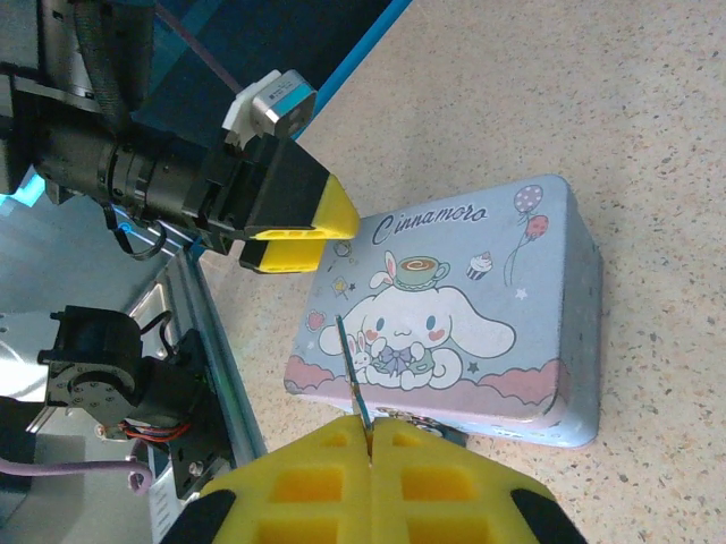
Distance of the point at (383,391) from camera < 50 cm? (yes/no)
Yes.
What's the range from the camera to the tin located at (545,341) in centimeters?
~19.3 cm.
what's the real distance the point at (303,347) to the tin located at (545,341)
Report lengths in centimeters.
~15.8 cm.
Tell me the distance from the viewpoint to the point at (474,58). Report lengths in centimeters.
~45.6 cm.
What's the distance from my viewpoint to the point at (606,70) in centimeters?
~33.9 cm.
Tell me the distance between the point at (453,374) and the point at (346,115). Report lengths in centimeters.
~45.0 cm.
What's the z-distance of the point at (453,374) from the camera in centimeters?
~21.4 cm.
